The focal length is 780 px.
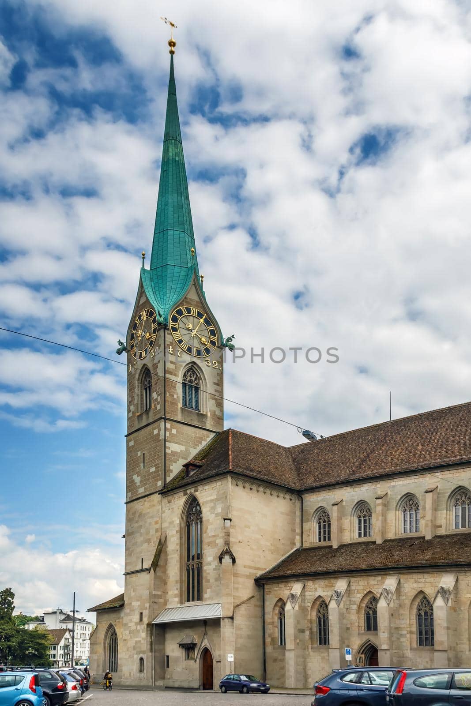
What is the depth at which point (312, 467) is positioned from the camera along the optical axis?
152 feet

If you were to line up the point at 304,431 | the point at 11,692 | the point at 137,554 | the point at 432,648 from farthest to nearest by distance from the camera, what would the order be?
the point at 304,431, the point at 137,554, the point at 432,648, the point at 11,692

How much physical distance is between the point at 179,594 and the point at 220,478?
6.68m

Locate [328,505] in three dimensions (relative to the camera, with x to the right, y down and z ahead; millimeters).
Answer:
(5163, 8454, 43344)

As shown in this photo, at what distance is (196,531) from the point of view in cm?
4253

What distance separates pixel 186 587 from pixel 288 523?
6.67 meters

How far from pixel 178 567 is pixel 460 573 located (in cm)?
1601

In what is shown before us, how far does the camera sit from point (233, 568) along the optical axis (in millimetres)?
39562

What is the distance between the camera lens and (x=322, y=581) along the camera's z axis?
37969 mm

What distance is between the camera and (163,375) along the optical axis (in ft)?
156

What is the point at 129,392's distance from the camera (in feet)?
166

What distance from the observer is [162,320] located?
49000mm

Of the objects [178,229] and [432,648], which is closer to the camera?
[432,648]

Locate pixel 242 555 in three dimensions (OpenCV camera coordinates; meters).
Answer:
(0.34, 10.46, 40.41)

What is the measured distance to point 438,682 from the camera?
1578 centimetres

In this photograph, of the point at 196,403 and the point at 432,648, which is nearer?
the point at 432,648

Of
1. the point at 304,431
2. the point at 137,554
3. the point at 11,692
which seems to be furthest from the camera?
the point at 304,431

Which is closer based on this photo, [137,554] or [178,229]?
[137,554]

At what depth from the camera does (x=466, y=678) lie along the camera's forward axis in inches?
616

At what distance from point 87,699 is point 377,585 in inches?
534

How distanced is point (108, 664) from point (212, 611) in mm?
12042

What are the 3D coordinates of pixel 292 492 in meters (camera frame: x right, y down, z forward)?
(3.25, 7.95, 44.66)

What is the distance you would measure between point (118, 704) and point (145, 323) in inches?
1099
